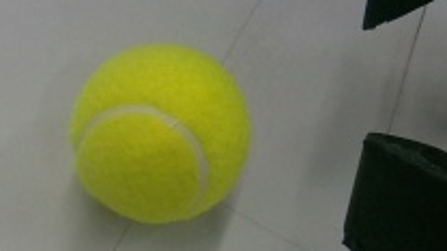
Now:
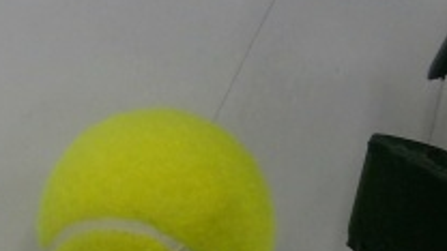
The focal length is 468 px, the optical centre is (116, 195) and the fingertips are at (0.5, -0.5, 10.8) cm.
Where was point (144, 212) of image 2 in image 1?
[150, 98]
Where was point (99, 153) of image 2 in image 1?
[117, 65]
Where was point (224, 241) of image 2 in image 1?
[208, 120]
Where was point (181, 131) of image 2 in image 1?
[179, 51]
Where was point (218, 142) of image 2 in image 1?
[205, 59]
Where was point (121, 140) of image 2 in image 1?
[133, 56]
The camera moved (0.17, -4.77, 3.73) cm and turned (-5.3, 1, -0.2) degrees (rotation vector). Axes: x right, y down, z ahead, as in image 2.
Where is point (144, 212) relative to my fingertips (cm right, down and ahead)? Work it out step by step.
Match in image 1: (150, 98)
Lens distortion: small
Without the rotation = (150, 98) rotated by (5.3, -1, 0.2) degrees = (143, 52)
Disparity in y = 52 − 212 = -160 px
Pixels from centre = 52 − 195 = -143 px
Depth = (focal length × move down − pixels from centre × move ahead) ÷ disparity = (468 × (-4.77) − (-143) × 3.73) ÷ (-160) = (-2232.36 − (-533.39)) ÷ (-160) = -1698.97 ÷ (-160) = 10.6 cm
Right of the camera = (x − centre x) × depth ÷ focal length = (144 − 116) × 10.6 ÷ 468 = 0.6 cm
Down from the camera = (y − centre y) × depth ÷ focal length = (212 − 195) × 10.6 ÷ 468 = 0.4 cm
Offset = (right, down, depth) − fingertips = (0.6, 0.4, 10.6) − (0.5, -0.5, 10.8) = (0.1, 0.9, -0.2) cm
If I closed now, would that point be between the fingertips? yes
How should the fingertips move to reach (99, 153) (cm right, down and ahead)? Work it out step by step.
Match in image 1: (117, 65)
Lens distortion: small
Without the rotation = (117, 65) rotated by (5.3, -1, 0.2) degrees = (109, 17)
Disparity in y = 17 − 153 = -136 px
Pixels from centre = 17 − 195 = -178 px
Depth = (focal length × move down − pixels from centre × move ahead) ÷ disparity = (468 × (-4.77) − (-178) × 3.73) ÷ (-136) = (-2232.36 − (-663.94)) ÷ (-136) = -1568.42 ÷ (-136) = 11.5 cm
Right of the camera = (x − centre x) × depth ÷ focal length = (99 − 116) × 11.5 ÷ 468 = -0.4 cm
Down from the camera = (y − centre y) × depth ÷ focal length = (153 − 195) × 11.5 ÷ 468 = -1.0 cm
Offset = (right, down, depth) − fingertips = (-0.4, -1.0, 11.5) − (0.5, -0.5, 10.8) = (-0.9, -0.5, 0.7) cm
If I closed now, would that point be between the fingertips? maybe
